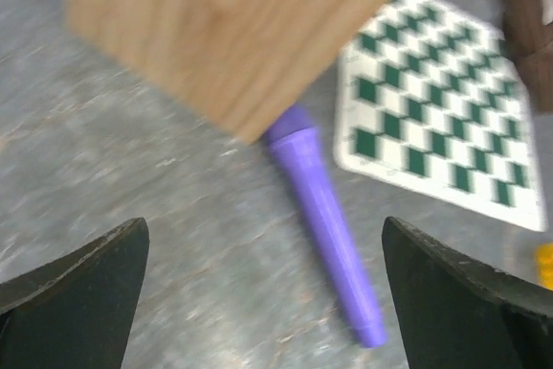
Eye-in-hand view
Please estimate how far the checkered board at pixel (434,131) lies ahead of the gripper tips along its pointing axis. Give it in inches. Answer in JSON. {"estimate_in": 11.8}
You're trying to reach the checkered board. Move left or right? Answer in JSON. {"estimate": "right"}
